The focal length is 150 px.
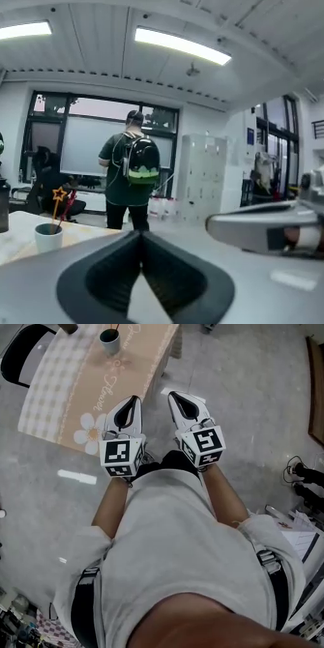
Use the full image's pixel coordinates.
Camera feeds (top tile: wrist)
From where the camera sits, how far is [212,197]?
9.934ft

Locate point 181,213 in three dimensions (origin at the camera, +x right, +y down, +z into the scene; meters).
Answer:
(0.400, 1.019, 2.862)

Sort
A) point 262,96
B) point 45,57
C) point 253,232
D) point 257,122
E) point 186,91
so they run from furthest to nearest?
point 257,122 > point 186,91 > point 262,96 > point 45,57 > point 253,232

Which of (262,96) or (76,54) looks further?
(262,96)

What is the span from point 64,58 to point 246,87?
3676 millimetres

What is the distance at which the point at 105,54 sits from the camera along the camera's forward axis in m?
2.007

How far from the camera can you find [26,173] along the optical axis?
2.414m

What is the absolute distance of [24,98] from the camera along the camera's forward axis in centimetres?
213.6

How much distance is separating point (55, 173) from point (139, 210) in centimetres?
130.3

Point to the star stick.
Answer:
[58,198]

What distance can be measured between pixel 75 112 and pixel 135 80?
1.505m

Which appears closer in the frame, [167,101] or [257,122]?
[167,101]

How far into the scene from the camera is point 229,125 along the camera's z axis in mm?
3839

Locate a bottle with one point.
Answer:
(0, 206)

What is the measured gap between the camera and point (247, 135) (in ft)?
13.352

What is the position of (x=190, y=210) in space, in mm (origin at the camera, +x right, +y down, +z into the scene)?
(592, 961, 2872)

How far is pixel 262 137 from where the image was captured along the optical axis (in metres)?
4.761

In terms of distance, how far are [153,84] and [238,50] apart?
1.802 meters

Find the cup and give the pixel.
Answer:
(48, 236)

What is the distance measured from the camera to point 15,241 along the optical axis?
312 mm
